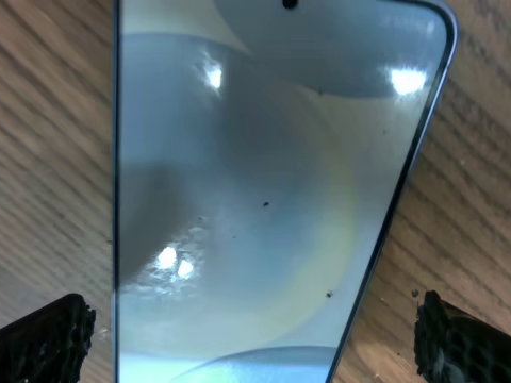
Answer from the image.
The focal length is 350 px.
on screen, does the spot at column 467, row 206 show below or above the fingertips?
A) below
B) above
B) above
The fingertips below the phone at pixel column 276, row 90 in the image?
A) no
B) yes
B) yes
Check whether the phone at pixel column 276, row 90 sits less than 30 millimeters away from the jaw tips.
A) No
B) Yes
A) No
